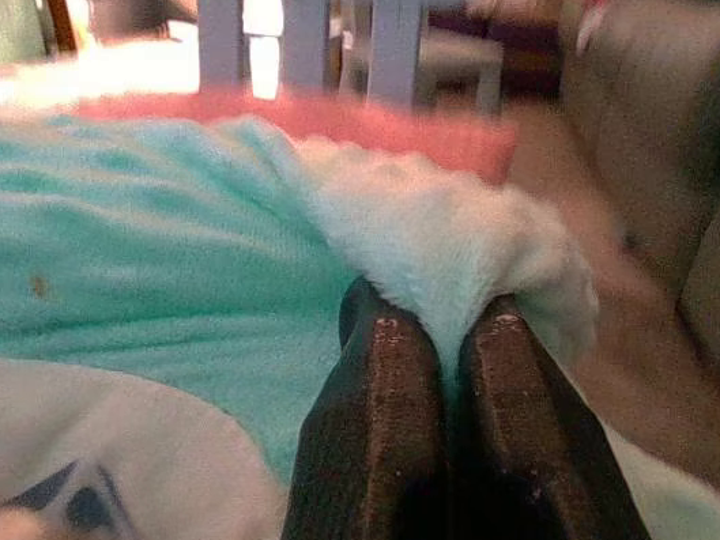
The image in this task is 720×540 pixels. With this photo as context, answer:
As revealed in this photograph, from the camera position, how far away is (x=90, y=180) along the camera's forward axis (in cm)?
12.8

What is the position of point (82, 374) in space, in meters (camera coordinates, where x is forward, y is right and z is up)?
(0.111, -0.054, -0.020)

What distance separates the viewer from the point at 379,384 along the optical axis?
0.208ft

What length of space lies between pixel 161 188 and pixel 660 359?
869 millimetres

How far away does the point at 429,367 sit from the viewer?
6.7 centimetres

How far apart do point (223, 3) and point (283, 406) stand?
54.4 cm

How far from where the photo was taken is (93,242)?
115mm

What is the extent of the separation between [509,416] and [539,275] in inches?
1.20

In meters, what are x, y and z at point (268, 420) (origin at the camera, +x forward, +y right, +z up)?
(0.100, -0.016, -0.027)

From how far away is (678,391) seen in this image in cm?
77.9

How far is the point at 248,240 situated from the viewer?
0.363 ft

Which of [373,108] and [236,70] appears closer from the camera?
[373,108]

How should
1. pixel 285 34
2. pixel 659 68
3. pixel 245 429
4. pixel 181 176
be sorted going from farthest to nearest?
1. pixel 659 68
2. pixel 285 34
3. pixel 181 176
4. pixel 245 429

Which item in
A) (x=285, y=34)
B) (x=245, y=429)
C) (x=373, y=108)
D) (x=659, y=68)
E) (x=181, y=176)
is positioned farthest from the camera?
(x=659, y=68)

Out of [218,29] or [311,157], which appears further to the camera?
[218,29]

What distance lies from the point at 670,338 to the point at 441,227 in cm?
90.9

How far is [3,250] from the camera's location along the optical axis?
11.6 centimetres

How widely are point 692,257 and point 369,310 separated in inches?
34.20

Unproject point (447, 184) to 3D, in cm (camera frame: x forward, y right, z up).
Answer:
(9.4, 1.5, 1.5)

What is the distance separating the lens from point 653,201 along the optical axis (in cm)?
85.7

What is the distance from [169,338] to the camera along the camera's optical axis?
0.366 ft

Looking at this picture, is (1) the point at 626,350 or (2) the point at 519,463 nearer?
(2) the point at 519,463

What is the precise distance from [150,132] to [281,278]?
0.063 meters
